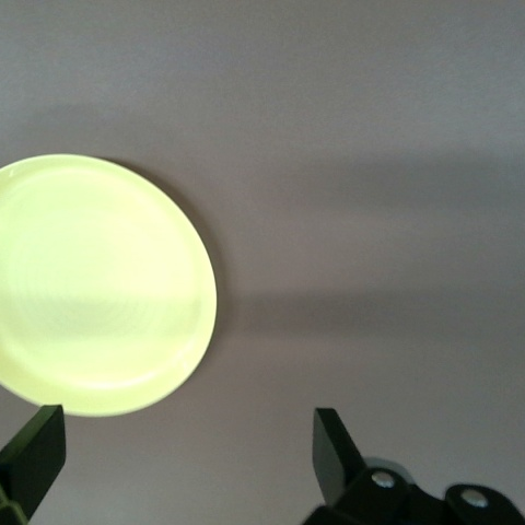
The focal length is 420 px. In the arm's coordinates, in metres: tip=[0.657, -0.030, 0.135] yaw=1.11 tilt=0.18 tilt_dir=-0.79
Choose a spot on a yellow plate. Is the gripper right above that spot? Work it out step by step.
Yellow plate: pixel (78, 284)
Going straight down, the gripper lands at: (213, 302)
Gap right in the picture ≈ -0.095 m
Gap up in the picture ≈ 0.009 m
Picture right, in the arm's axes = (cos(yaw), sin(yaw)) = (cos(1.11), sin(1.11)) = (0.445, 0.896)
Picture up, in the arm's axes = (-sin(yaw), cos(yaw)) = (-0.896, 0.445)
Move = gap right × picture right + gap up × picture up = -0.095 × (0.445, 0.896) + 0.009 × (-0.896, 0.445) = (-0.050, -0.081) m
New position = tip + move = (0.657, -0.030) + (-0.050, -0.081) = (0.607, -0.111) m
Distance to move = √((-0.050)² + (-0.081)²) = 0.095 m
Lined up (within 0.02 m)? 0.095 ≥ 0.02, so no
